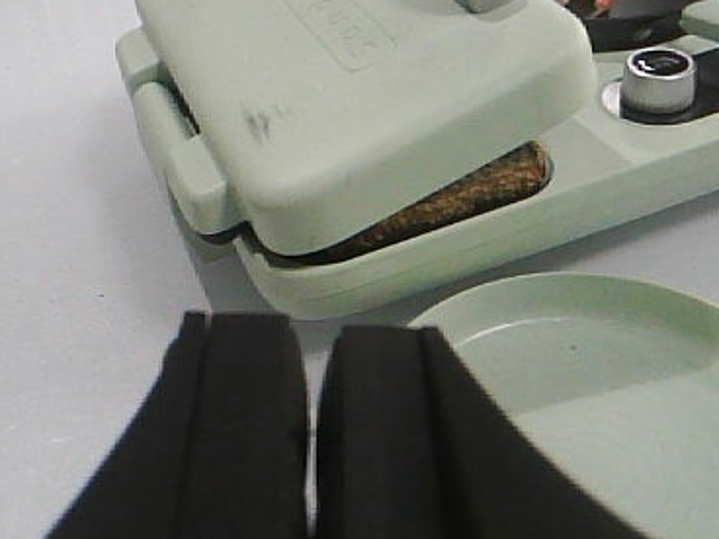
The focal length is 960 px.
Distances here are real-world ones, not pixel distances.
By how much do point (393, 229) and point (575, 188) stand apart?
0.285 feet

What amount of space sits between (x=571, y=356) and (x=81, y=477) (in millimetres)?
214

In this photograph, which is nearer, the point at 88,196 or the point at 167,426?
the point at 167,426

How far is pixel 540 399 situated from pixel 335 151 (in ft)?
0.442

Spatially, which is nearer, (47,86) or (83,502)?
(83,502)

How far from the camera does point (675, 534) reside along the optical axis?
0.363m

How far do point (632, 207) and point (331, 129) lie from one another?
0.506ft

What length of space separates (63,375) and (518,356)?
0.684ft

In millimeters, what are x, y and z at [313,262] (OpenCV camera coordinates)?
(-20, -3, 408)

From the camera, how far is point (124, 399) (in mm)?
436

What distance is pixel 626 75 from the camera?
1.540ft

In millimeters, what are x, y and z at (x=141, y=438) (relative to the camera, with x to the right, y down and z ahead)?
(-20, 15, 89)

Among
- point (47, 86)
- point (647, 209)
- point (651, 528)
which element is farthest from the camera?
point (47, 86)

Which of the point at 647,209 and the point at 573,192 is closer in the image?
the point at 573,192

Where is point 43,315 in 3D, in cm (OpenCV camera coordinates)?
(-15.8, 2.3, 48.2)

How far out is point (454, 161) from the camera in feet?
1.302

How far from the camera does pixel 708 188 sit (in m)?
0.473

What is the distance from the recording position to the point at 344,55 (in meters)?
0.429

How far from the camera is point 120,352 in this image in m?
0.459

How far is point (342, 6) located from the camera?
1.499 feet

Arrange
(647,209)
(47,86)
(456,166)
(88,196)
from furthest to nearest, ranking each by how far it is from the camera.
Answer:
1. (47,86)
2. (88,196)
3. (647,209)
4. (456,166)

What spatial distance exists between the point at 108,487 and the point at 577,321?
1.240ft

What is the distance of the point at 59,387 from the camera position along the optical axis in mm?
445
